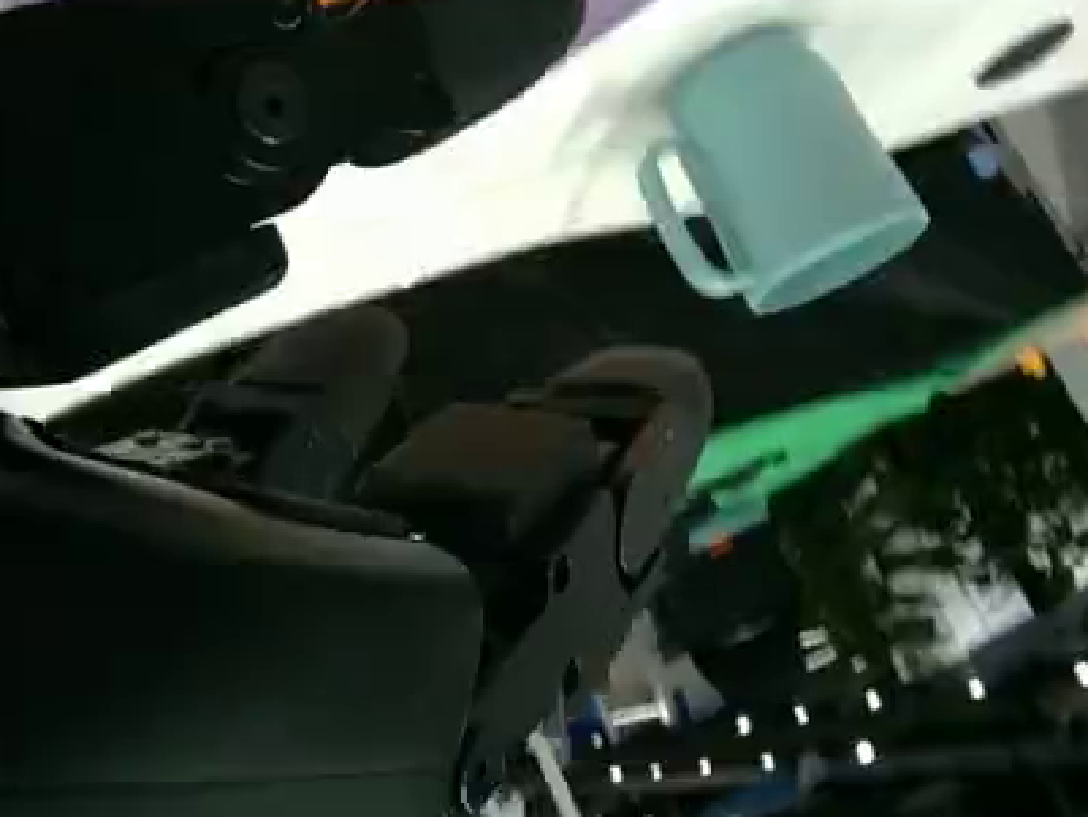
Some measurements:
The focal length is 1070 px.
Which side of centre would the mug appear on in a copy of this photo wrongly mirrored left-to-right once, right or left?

Left.

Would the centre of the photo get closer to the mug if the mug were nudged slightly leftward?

Yes.

